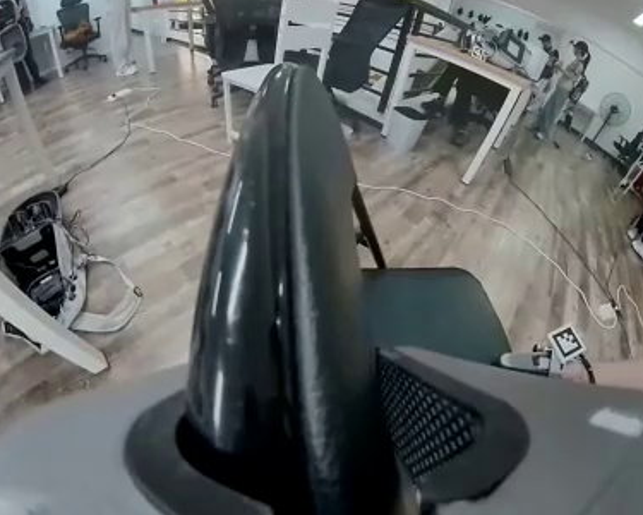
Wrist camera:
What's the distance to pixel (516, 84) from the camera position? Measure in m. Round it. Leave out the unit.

1.04

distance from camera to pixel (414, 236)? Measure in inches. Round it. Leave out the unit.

48

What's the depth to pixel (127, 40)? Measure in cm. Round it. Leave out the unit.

194

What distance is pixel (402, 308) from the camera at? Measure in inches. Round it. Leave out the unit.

19

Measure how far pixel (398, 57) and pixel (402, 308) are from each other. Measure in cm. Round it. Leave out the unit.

192

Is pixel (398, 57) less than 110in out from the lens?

yep

